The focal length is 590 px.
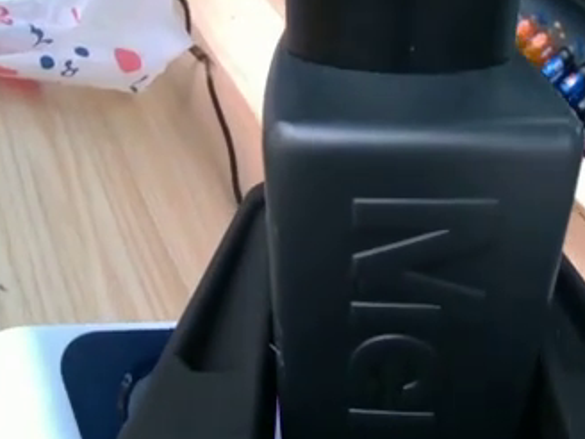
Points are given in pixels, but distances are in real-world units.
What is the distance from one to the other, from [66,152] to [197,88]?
24.2cm

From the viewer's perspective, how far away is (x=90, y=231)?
27.2 cm

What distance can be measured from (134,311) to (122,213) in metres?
0.066

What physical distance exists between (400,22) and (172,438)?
5.6 cm

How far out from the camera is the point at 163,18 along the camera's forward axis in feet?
1.209

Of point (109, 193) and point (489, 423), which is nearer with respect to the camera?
point (489, 423)

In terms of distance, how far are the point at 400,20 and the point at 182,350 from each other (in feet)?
0.172

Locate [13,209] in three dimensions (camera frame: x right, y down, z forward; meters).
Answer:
(-0.113, -0.004, 0.248)

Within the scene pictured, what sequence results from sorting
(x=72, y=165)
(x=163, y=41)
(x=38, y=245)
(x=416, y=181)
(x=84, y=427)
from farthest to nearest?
(x=163, y=41)
(x=72, y=165)
(x=38, y=245)
(x=84, y=427)
(x=416, y=181)

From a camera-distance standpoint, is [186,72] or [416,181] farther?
[186,72]

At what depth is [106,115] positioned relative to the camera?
36.6cm

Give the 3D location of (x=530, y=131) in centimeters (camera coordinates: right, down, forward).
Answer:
(2.6, -1.0, 6.1)

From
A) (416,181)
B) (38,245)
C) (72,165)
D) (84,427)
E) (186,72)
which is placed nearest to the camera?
(416,181)

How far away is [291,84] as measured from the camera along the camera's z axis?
0.229 feet

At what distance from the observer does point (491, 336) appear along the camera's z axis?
0.073 m

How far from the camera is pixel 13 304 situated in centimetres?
21.3

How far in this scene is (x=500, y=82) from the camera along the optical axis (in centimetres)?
6.8

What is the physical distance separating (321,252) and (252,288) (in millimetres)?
29

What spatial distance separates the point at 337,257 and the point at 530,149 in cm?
2.5

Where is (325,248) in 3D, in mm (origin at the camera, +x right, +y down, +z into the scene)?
(4, 3, 68)

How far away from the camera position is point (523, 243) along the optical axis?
66 millimetres

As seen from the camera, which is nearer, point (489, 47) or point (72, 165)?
point (489, 47)

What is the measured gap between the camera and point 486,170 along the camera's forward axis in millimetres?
62
